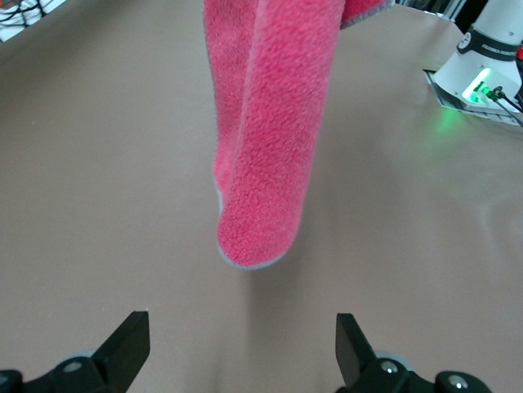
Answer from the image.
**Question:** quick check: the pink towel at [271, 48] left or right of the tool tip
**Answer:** Right.

